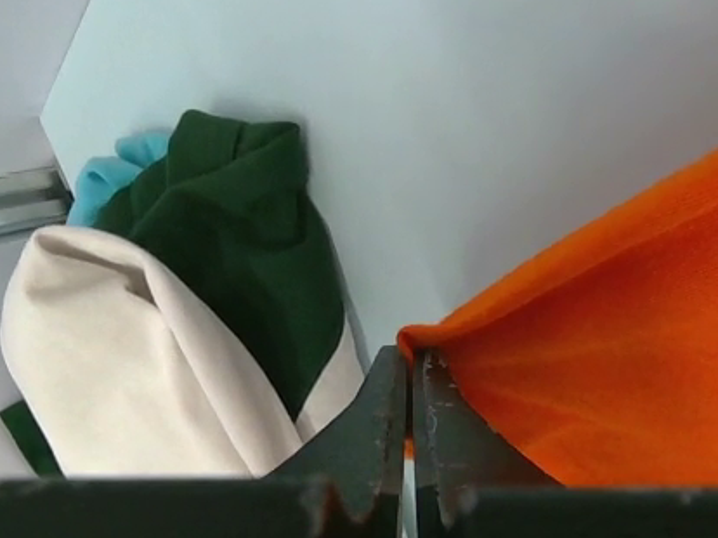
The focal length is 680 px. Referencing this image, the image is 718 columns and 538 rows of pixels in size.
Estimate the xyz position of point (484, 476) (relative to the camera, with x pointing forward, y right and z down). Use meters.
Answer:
(0.079, 0.015, 0.024)

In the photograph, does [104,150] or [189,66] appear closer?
[189,66]

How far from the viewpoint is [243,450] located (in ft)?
0.663

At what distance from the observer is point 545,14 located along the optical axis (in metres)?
0.151

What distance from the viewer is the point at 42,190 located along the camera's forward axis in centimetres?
42.2

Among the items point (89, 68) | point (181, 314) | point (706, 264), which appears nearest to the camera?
point (706, 264)

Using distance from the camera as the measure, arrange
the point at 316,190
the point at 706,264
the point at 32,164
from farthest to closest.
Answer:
the point at 32,164, the point at 316,190, the point at 706,264

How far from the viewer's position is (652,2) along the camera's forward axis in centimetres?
13.3

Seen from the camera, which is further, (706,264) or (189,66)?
(189,66)

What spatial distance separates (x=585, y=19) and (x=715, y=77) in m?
0.031

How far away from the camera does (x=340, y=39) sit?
0.654 ft

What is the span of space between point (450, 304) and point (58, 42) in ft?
0.763

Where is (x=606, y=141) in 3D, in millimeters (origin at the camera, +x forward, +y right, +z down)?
(148, 55, -29)

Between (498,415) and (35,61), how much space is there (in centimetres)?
27.5

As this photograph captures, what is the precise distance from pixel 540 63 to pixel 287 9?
92mm

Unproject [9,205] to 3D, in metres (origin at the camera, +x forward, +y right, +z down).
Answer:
(0.412, -0.203, -0.037)

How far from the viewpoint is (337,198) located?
0.218 metres

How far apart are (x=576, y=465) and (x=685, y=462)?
27 mm

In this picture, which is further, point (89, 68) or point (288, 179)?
point (89, 68)

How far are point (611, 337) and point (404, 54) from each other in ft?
0.304

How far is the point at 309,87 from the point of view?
8.45 inches

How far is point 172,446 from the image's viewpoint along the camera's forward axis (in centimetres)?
21.8

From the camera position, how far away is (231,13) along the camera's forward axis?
23.3 centimetres
